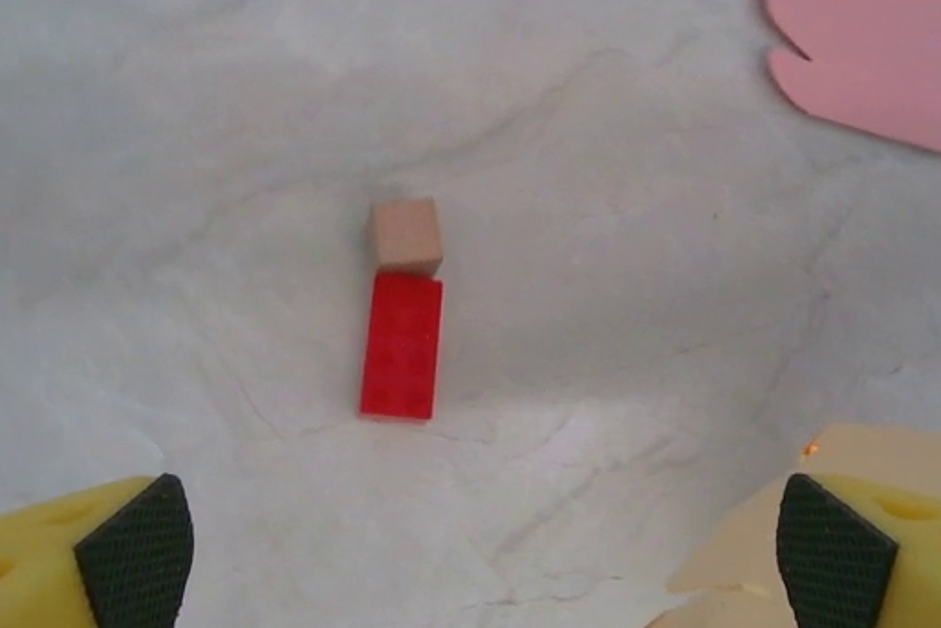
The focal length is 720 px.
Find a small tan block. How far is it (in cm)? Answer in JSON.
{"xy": [407, 235], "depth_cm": 32.4}
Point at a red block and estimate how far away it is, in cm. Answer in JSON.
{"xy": [401, 345], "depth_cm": 31.6}
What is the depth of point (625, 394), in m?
0.352
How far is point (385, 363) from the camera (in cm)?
31.1
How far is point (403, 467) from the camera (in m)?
0.318
